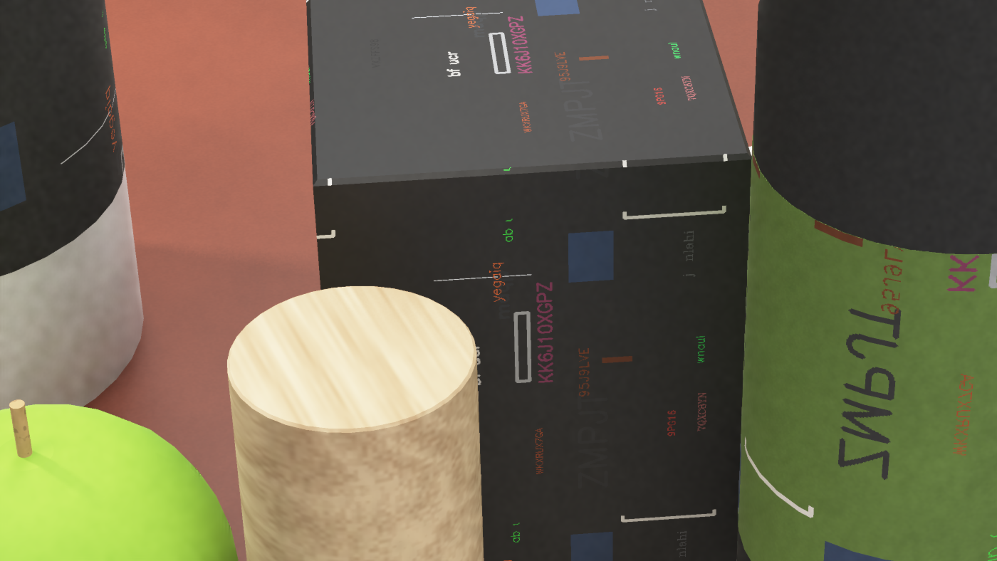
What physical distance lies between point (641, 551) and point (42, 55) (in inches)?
5.87

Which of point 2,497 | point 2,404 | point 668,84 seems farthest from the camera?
point 2,404

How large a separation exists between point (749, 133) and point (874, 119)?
0.262 m

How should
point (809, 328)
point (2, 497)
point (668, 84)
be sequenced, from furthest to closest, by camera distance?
point (668, 84) > point (2, 497) > point (809, 328)

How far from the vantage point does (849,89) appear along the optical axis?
1.174 feet

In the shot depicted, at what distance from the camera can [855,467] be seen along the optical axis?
0.392 metres

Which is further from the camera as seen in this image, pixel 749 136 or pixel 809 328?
pixel 749 136

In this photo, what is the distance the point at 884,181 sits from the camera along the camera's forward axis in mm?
362

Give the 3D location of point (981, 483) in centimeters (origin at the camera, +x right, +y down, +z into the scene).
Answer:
(7.4, 3.1, 38.9)

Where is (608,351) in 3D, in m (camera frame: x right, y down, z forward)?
(0.019, 0.012, 0.443)

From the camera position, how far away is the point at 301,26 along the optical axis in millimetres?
670

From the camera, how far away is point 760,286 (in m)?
0.395

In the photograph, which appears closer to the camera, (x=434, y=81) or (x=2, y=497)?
(x=2, y=497)

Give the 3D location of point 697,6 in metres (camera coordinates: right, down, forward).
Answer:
(0.037, -0.051, 0.467)

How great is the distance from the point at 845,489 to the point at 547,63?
10.1 centimetres

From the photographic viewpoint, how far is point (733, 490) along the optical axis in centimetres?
46.3

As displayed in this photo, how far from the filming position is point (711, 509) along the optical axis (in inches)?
18.29

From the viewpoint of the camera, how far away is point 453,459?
1.292 ft

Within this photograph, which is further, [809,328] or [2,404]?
[2,404]

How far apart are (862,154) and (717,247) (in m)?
0.073

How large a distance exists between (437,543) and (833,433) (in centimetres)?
6.5

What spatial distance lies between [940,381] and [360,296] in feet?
0.311

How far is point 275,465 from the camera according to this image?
389mm
